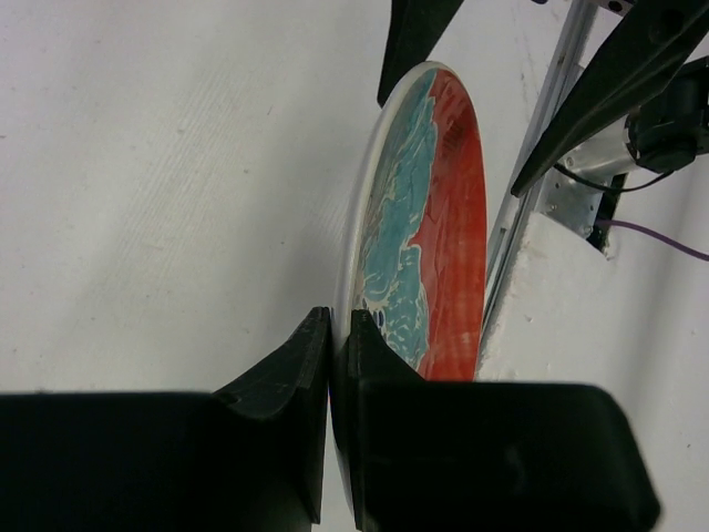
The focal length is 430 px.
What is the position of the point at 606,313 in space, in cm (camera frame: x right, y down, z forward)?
(31.7, 5.3, 54.7)

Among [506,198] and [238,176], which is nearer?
[238,176]

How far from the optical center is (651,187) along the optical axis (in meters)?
0.584

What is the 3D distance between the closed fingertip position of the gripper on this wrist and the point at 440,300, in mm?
118

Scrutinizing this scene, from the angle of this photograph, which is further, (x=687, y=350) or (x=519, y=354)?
(x=687, y=350)

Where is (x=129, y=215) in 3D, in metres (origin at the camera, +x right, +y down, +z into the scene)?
(-0.189, -0.047, 0.356)

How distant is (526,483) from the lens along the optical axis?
0.098 ft

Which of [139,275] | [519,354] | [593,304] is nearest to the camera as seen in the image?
[139,275]

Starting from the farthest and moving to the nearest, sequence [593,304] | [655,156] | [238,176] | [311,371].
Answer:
[593,304]
[655,156]
[238,176]
[311,371]

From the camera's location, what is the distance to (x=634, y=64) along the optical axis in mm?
144

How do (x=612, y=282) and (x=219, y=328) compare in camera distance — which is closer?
(x=219, y=328)

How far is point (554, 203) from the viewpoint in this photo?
1.697 feet

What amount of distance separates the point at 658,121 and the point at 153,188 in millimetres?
474

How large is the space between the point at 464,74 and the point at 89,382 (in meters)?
0.477

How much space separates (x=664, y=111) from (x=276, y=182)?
14.86 inches

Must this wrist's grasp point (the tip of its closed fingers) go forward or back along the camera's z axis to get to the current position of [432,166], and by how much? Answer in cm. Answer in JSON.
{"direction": "forward", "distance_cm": 6.3}

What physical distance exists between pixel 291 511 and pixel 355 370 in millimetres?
29

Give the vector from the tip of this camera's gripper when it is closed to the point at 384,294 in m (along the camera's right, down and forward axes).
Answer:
(0.018, -0.006, 0.044)

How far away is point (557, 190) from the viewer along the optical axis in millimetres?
518

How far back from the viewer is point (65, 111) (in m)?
0.341

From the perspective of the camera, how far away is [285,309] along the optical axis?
403 millimetres

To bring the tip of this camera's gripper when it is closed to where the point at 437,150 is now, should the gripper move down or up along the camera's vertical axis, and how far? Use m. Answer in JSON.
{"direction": "up", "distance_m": 0.075}

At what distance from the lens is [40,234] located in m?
0.333

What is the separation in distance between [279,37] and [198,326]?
10.96 inches

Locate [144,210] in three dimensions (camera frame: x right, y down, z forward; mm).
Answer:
(-179, -52, 361)

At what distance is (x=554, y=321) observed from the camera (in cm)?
51.4

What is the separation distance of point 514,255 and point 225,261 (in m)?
0.320
